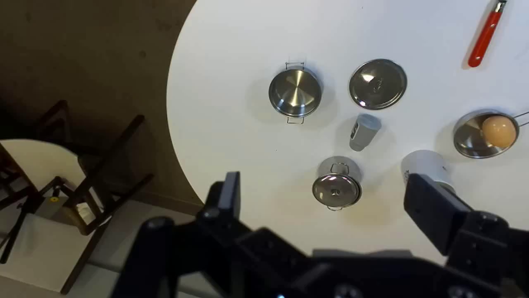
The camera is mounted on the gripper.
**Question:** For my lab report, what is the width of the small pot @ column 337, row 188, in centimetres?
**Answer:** About 10 centimetres

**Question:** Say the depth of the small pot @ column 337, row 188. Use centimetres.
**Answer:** About 64 centimetres

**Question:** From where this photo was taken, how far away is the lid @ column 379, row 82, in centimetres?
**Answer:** About 56 centimetres

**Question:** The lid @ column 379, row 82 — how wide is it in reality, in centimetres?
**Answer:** About 10 centimetres

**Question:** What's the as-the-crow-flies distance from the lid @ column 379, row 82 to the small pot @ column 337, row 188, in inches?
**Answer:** About 9 inches

